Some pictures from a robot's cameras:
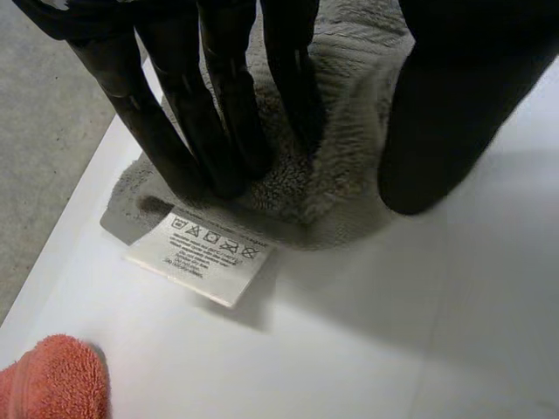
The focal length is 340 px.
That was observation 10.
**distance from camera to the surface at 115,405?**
The camera is 18.1 centimeters from the surface at 115,405.

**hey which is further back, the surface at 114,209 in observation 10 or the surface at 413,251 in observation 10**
Probably the surface at 114,209 in observation 10.

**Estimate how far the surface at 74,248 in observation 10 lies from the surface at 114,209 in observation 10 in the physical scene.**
That's roughly 11.1 centimeters.

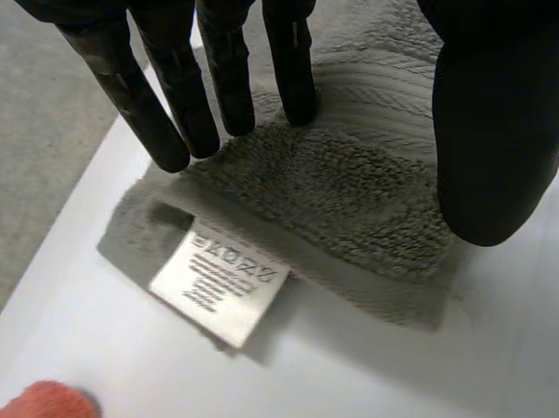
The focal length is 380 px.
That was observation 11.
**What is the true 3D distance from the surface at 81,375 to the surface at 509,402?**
Around 24.4 centimeters.

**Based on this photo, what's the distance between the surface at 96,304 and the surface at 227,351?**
roughly 16.0 centimeters

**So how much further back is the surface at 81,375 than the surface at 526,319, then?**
The surface at 81,375 sits 14.6 centimeters further back.

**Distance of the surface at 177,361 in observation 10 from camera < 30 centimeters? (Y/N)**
Y

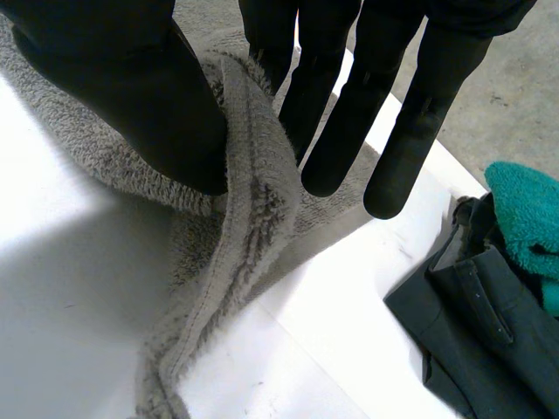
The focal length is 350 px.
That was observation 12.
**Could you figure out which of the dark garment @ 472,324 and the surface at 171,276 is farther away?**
The dark garment @ 472,324 is further away.

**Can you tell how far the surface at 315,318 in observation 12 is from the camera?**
The camera is 20.5 centimeters from the surface at 315,318 in observation 12.

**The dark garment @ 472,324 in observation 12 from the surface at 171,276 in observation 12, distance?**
Straight line: 20.6 centimeters.

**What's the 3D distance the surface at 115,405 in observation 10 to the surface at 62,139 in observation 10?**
The distance is about 43.9 centimeters.

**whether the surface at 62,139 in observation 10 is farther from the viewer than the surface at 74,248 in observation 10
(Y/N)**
Y

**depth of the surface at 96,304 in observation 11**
Around 27.5 centimeters.

